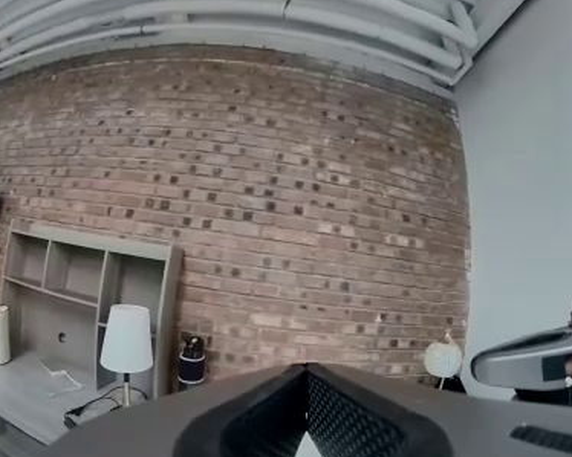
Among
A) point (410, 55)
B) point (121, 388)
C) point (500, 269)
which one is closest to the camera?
point (121, 388)

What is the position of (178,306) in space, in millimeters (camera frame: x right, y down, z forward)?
(-430, 299, 842)

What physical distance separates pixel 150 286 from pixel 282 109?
988 millimetres

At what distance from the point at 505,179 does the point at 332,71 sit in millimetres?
1079

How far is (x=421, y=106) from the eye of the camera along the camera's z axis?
1.20m

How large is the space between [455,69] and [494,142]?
19.40 inches

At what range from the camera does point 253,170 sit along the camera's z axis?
997mm

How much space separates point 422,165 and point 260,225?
888 millimetres

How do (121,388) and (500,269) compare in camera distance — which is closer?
(121,388)

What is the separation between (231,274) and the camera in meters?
0.89

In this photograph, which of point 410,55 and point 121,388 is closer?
point 121,388

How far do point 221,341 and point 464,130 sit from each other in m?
1.76

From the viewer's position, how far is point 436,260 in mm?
972

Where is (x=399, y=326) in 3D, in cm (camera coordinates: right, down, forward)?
(49.9, 42.5, 88.5)

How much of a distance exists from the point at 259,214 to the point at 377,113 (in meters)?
0.84

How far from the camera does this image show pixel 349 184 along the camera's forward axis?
1.02 m

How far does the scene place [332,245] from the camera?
3.105ft

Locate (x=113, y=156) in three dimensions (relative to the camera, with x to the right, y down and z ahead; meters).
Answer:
(-0.816, -0.357, 0.967)

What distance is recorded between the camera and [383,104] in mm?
1162

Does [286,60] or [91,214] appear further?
[286,60]

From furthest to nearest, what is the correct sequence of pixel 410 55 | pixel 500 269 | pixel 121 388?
pixel 410 55
pixel 500 269
pixel 121 388

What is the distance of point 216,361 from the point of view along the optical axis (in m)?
0.80

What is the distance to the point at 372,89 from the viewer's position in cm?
118.5
